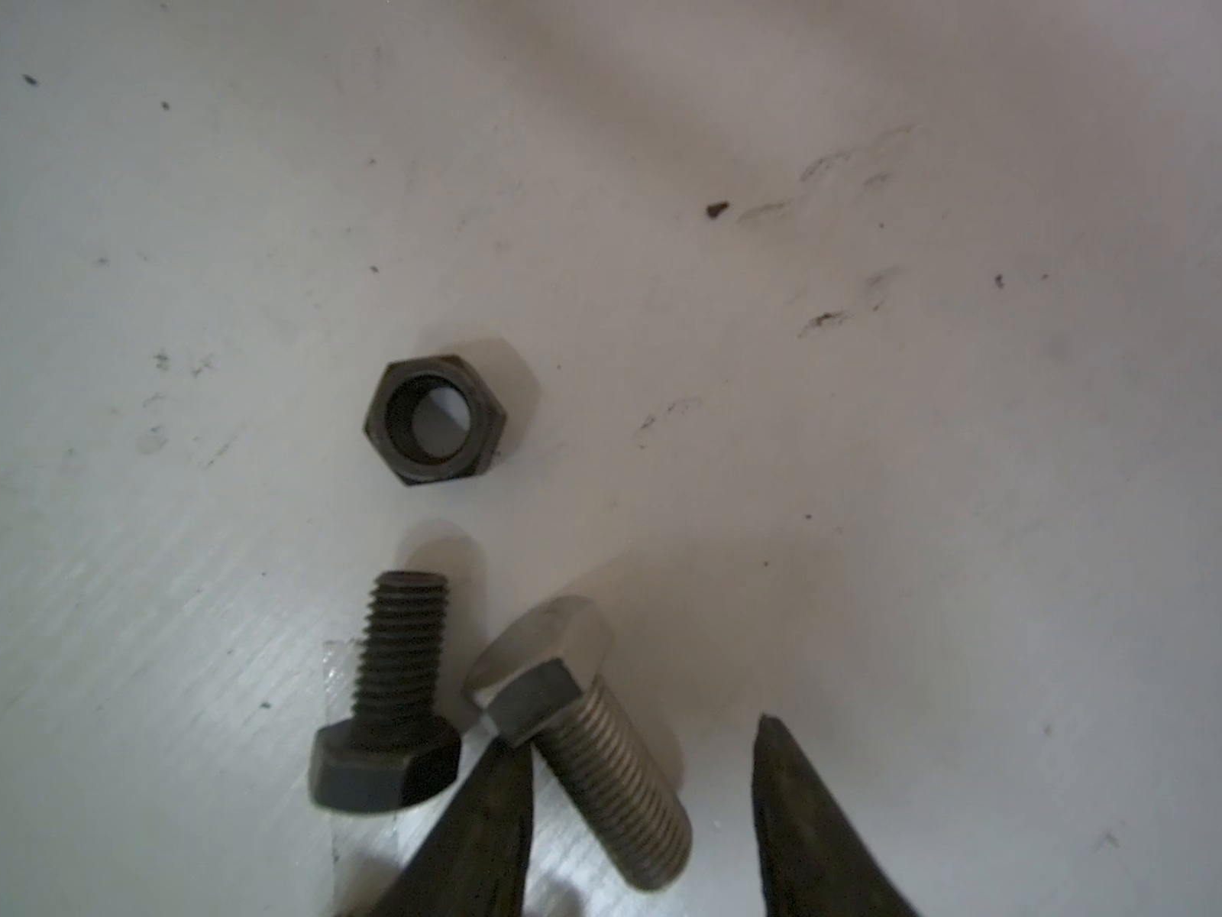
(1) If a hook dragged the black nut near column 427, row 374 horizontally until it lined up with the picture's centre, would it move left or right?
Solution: right
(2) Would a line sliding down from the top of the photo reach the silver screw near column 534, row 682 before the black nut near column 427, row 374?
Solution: no
